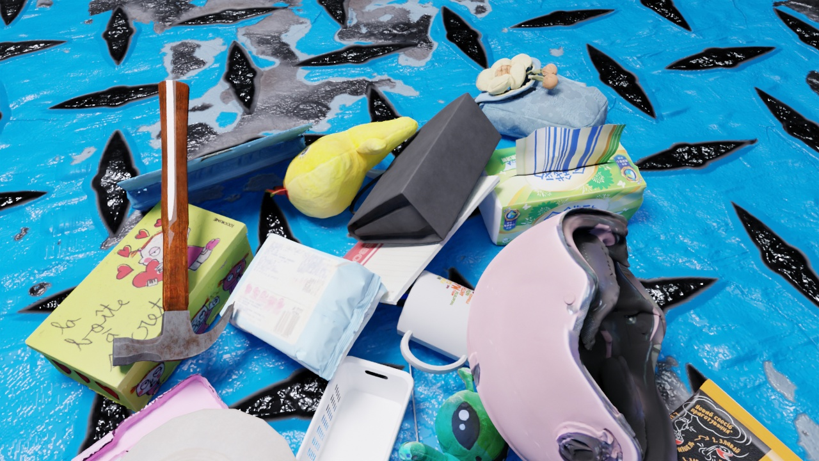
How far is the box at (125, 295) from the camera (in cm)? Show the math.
Edges: (217, 213), (79, 383)
True size ≈ 24.3 cm
Size in pixels = √((217 - 79)² + (383 - 213)²) = 219 px
Focal length ≈ 590 px
Distance from the camera = focal length × true size / size in pixels = 590 × 24.3 / 219 = 65.5 cm
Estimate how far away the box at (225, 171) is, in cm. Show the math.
Edges: (129, 201), (305, 145)
True size ≈ 23.3 cm
Size in pixels = √((305 - 129)² + (201 - 145)²) = 185 px
Distance from the camera = focal length × true size / size in pixels = 590 × 23.3 / 185 = 74.3 cm
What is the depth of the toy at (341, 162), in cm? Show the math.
Edges: (403, 117), (311, 217)
True size ≈ 17.4 cm
Size in pixels = √((403 - 311)² + (217 - 117)²) = 136 px
Distance from the camera = focal length × true size / size in pixels = 590 × 17.4 / 136 = 75.5 cm
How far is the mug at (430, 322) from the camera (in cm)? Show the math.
Edges: (433, 273), (433, 373)
True size ≈ 10.6 cm
Size in pixels = 373 - 273 = 100 px
Distance from the camera = focal length × true size / size in pixels = 590 × 10.6 / 100 = 62.5 cm
